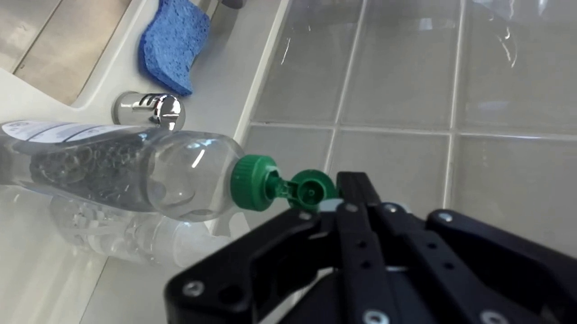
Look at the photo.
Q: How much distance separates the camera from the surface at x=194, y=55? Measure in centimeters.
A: 39.9 cm
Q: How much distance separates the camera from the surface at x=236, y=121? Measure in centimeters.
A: 35.6 cm
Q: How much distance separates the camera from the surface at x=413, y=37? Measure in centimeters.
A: 33.5 cm
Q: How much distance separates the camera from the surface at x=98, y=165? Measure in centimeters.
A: 18.4 cm
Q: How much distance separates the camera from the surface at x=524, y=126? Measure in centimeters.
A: 26.4 cm
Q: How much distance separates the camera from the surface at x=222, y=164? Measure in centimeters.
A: 17.5 cm
